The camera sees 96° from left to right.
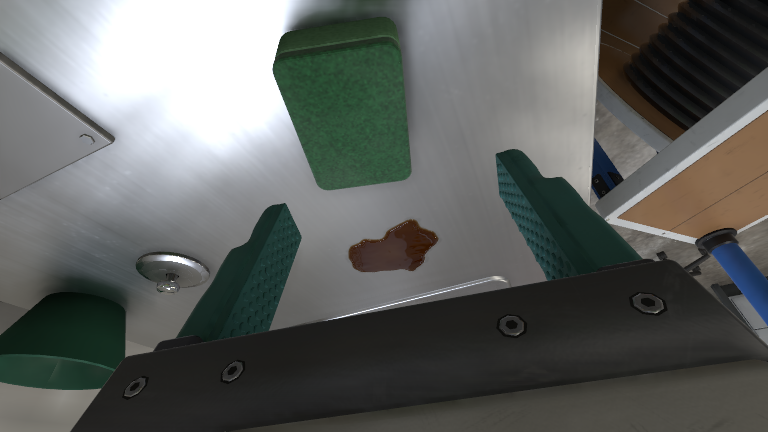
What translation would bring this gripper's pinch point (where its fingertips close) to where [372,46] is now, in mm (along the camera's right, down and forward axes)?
(-9, -73, 13)

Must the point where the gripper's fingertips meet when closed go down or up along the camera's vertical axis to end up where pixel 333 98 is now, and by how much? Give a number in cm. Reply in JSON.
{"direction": "up", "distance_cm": 5.5}

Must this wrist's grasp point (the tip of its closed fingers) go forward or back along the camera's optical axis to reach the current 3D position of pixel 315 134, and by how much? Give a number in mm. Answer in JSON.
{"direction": "forward", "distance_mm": 50}

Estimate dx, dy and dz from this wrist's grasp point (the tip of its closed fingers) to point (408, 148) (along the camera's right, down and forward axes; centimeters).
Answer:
(1.2, -3.4, 6.3)

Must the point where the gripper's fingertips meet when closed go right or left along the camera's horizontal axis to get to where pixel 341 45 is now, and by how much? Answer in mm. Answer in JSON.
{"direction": "left", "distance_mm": 24}

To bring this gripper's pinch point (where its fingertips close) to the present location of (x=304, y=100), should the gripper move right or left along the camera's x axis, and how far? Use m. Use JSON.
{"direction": "left", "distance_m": 0.045}

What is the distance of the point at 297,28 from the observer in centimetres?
18.7

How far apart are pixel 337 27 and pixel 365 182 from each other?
9.4 centimetres

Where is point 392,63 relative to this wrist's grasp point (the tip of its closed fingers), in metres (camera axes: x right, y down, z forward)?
(0.001, -0.068, 0.019)

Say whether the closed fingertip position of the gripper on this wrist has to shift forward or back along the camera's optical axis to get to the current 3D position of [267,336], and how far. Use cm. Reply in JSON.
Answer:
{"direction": "back", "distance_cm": 8.3}

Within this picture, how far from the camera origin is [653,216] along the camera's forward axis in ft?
1.579

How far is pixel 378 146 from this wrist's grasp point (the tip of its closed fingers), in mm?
69

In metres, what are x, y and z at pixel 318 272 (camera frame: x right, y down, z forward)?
(-0.073, 0.063, 0.387)

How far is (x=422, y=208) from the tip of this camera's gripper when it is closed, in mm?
162

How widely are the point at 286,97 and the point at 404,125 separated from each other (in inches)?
2.62

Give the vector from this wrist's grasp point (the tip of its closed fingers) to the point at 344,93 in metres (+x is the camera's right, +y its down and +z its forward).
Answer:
(-0.024, -0.057, 0.030)

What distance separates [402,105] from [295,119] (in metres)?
0.060

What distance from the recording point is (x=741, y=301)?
2.563 meters

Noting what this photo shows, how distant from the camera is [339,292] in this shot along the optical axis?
16.84 inches

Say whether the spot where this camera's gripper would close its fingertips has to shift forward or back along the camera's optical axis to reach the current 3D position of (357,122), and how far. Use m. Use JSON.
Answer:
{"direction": "forward", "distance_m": 0.045}
